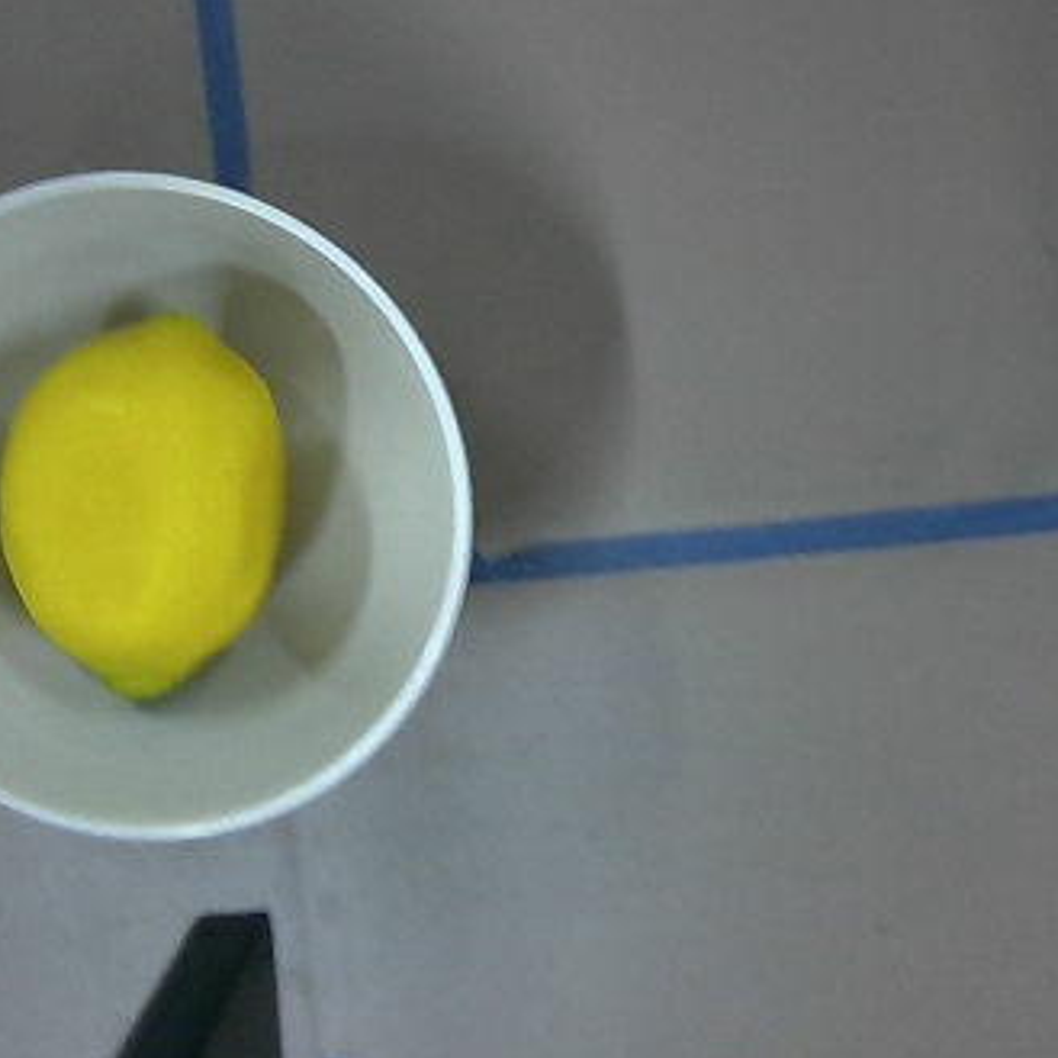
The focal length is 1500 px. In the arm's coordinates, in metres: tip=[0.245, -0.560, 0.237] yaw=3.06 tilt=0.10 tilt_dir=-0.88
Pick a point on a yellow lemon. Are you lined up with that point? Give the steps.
Yellow lemon: pixel (143, 448)
Where the gripper would land: (721, 580)
Gap right in the image ≈ -0.131 m
Gap up in the image ≈ 0.041 m
Image right, in the arm's axes = (cos(yaw), sin(yaw)) = (cos(3.06), sin(3.06)) = (-0.997, 0.082)
Image up, in the arm's axes = (-sin(yaw), cos(yaw)) = (-0.082, -0.997)
Move = gap right · image right + gap up · image up = -0.131 · (-0.997, 0.082) + 0.041 · (-0.082, -0.997) = (0.127, -0.052) m
Target = tip + move = (0.245, -0.560) + (0.127, -0.052) = (0.372, -0.612) m
Distance to move = √(0.127² + (-0.052)²) = 0.137 m
Lined up (within 0.02 m)? 0.137 ≥ 0.02, so no
